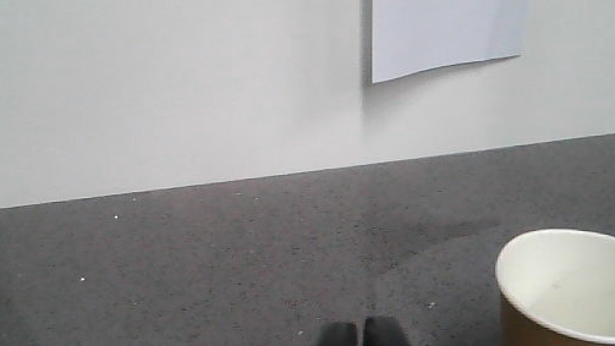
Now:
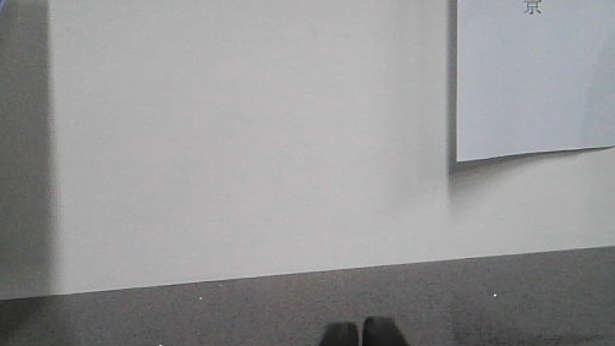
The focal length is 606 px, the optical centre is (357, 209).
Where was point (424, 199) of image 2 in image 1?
[336, 110]
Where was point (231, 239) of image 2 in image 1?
[142, 152]
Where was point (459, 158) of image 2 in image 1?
[374, 80]
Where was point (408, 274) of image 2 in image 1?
[320, 185]
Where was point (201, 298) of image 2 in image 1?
[116, 218]
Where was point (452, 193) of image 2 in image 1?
[363, 103]
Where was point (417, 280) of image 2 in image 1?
[328, 193]
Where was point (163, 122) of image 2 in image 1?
[54, 35]
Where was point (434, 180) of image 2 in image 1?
[345, 91]
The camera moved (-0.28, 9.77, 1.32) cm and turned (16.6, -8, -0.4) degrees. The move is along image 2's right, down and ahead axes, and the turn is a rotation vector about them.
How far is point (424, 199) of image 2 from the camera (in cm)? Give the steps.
In image 1: (336, 110)
Lens distortion: small
With the camera's turn undone = (336, 110) rotated by (-16.6, 8, 0.4) degrees = (421, 287)
Shift in y = 287 - 199 = 88 px
Pixels from centre = 287 - 209 = 78 px
Depth = (focal length * move down - pixels from centre * move ahead) / shift = (606 * 9.77 - 78 * 1.32) / 88 = (5920.62 - 102.96) / 88 = 5817.66 / 88 = 66.1 cm
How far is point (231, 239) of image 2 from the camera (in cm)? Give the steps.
In image 1: (142, 152)
Lens distortion: small
With the camera's turn undone = (142, 152) rotated by (-16.6, 8, 0.4) degrees = (231, 327)
Shift in y = 327 - 239 = 88 px
Pixels from centre = 327 - 209 = 118 px
Depth = (focal length * move down - pixels from centre * move ahead) / shift = (606 * 9.77 - 118 * 1.32) / 88 = (5920.62 - 155.76) / 88 = 5764.86 / 88 = 65.5 cm
